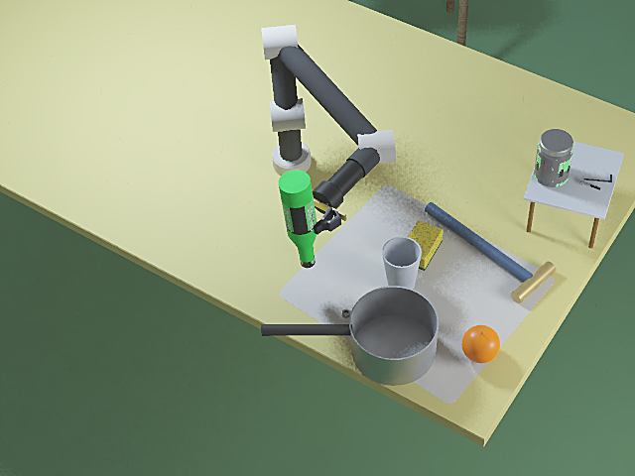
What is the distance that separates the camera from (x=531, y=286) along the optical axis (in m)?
2.42

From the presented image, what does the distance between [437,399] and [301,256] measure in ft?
1.26

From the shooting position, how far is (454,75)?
2.83 meters

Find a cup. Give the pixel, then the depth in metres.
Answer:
[401, 261], 2.453 metres

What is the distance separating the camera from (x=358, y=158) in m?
2.39

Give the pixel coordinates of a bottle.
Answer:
[299,213]

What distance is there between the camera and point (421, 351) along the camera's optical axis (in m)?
2.25

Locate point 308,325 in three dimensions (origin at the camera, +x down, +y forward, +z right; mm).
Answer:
(166, 2279, -18)

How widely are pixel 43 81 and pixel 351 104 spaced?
852 millimetres

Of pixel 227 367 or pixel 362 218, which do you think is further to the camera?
pixel 227 367

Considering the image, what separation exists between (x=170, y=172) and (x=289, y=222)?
0.50m

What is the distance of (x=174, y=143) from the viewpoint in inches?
107.76

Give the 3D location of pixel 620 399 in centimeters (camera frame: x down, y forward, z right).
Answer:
(42.4, 317.8, 79.7)

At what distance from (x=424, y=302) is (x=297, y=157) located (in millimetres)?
493

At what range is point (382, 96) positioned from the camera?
279.8 cm

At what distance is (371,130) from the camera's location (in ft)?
7.95

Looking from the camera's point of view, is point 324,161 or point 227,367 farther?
point 227,367

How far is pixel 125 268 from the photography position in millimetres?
3523

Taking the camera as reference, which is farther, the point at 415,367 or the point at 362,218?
the point at 362,218
